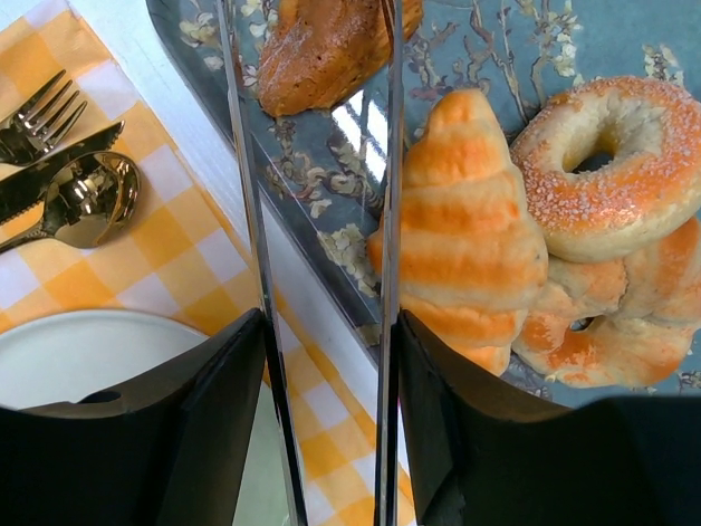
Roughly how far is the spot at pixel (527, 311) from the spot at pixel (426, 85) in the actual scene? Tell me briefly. Best guess: 12.9 cm.
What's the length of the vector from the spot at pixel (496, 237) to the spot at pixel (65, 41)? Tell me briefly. Estimated: 21.9 cm.
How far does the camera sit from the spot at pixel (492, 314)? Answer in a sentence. The depth is 18.8 cm.
